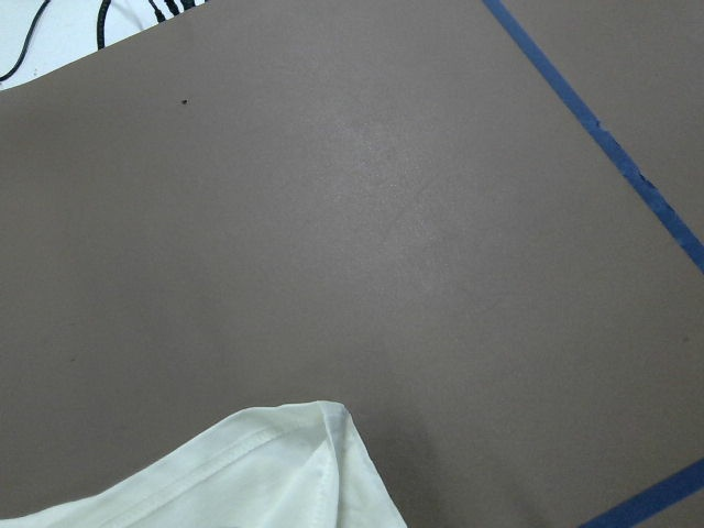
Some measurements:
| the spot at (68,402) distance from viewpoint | 27.2 cm. |
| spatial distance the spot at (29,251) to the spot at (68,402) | 10.1 cm. |
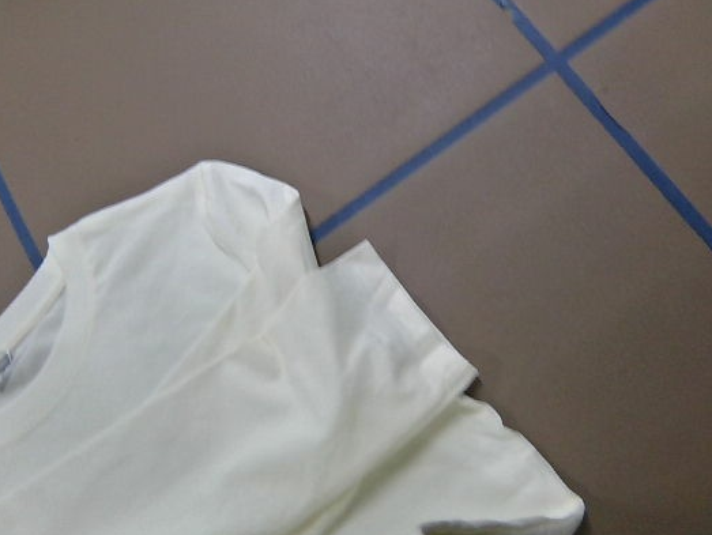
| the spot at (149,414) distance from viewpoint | 43.8 cm. |
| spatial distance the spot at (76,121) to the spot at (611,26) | 41.3 cm. |
